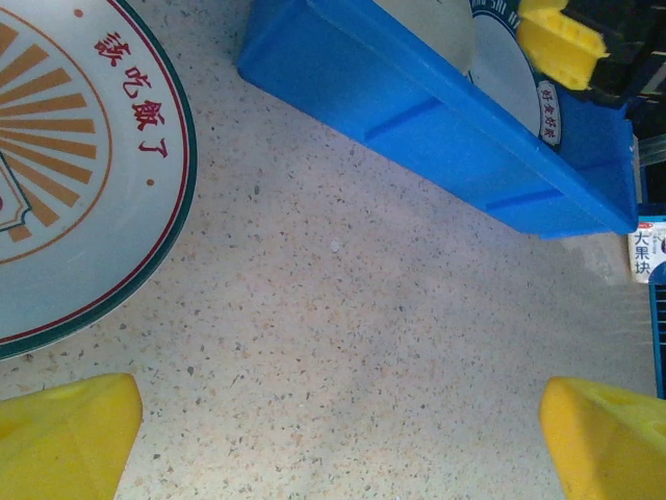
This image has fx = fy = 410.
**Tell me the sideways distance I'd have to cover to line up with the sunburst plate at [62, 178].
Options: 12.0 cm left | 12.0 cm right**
12.0 cm left

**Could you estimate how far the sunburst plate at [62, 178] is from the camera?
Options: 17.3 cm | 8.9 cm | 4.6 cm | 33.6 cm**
17.3 cm

